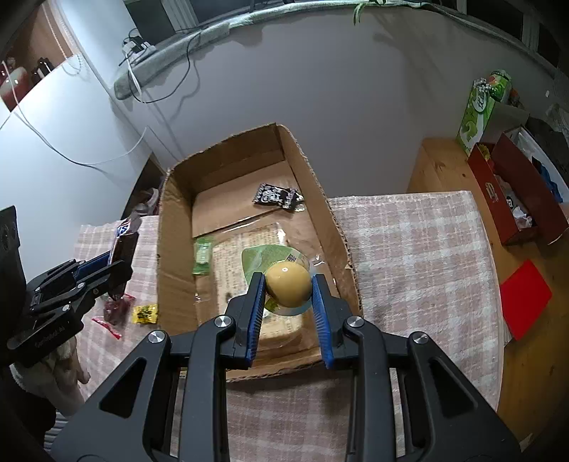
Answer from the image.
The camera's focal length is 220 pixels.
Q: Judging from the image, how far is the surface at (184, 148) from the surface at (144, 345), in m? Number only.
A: 0.774
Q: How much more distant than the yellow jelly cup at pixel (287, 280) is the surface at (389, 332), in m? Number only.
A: 0.061
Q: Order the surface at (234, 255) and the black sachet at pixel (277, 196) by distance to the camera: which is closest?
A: surface at (234, 255)
